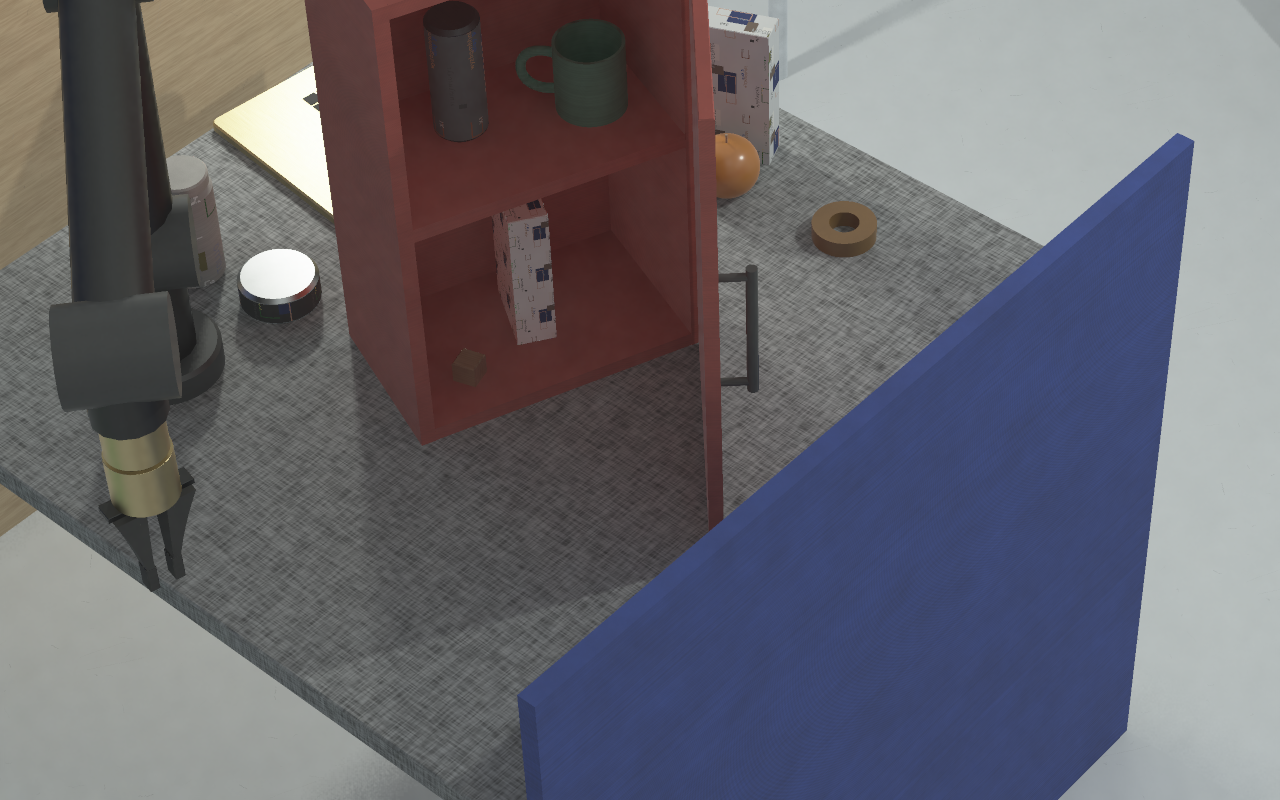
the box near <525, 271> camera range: 312 centimeters
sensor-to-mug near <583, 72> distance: 297 centimeters
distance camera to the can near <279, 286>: 323 centimeters
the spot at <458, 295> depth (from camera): 324 centimeters
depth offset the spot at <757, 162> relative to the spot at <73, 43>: 52 centimeters
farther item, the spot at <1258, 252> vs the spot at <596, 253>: the spot at <1258, 252>
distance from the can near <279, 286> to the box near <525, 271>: 28 centimeters
